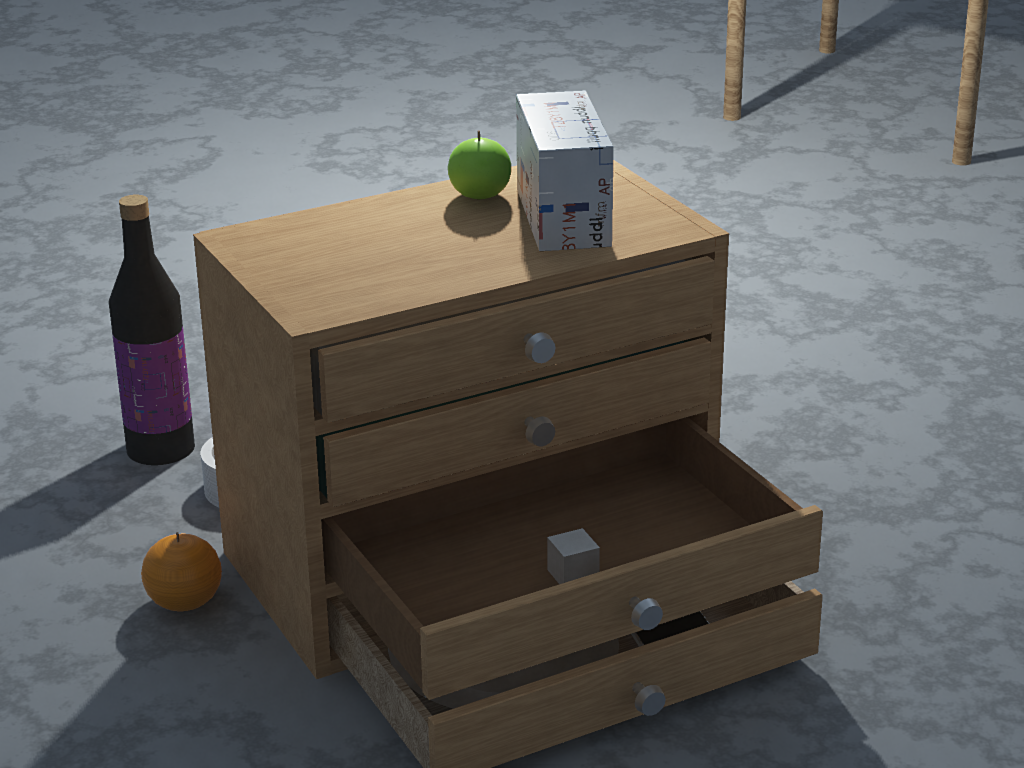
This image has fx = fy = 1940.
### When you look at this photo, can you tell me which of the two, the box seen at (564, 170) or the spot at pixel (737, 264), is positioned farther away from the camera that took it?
spot at pixel (737, 264)

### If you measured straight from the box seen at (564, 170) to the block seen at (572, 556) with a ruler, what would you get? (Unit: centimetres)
35

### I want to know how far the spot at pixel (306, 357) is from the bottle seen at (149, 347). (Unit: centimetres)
48

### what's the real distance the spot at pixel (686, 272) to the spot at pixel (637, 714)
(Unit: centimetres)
41

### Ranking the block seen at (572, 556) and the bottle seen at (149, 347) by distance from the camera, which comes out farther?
bottle

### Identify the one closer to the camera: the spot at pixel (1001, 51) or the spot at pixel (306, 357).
spot at pixel (306, 357)

